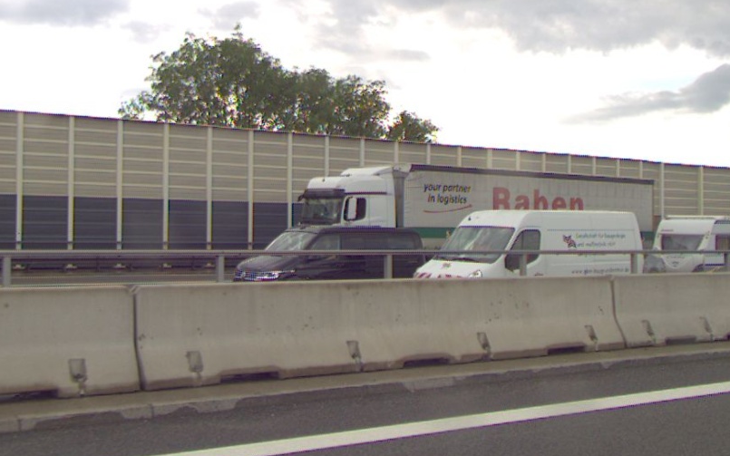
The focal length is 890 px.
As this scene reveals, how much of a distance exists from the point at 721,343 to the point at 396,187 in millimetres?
20556

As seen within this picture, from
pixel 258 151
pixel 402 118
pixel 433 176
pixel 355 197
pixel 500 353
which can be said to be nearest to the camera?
pixel 500 353

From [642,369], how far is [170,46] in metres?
51.2

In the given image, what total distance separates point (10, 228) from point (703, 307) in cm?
2646

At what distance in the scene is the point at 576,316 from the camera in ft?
34.4

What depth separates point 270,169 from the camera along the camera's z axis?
38940mm

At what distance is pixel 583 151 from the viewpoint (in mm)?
51468

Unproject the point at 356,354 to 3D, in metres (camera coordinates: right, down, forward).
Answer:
(-0.10, 1.14, 8.44)

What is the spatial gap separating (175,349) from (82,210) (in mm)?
27930

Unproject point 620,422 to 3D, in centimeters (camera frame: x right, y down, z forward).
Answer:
(188, 139, 701)

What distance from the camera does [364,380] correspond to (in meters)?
8.01

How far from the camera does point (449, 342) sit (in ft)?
30.1

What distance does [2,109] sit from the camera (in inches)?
1246

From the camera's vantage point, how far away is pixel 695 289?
12.0 meters

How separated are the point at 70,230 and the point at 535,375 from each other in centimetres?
2749

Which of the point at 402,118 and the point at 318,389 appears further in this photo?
the point at 402,118

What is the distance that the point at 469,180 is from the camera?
109 ft

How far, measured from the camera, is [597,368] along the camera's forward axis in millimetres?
9468

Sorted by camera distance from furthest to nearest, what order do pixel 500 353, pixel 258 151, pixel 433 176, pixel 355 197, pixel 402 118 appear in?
pixel 402 118 → pixel 258 151 → pixel 433 176 → pixel 355 197 → pixel 500 353

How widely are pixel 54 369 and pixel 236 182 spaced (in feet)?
103

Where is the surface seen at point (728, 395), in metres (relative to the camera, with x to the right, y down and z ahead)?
(3.14, 1.41, 8.30)

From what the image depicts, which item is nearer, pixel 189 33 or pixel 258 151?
pixel 258 151

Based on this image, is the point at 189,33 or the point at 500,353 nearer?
the point at 500,353
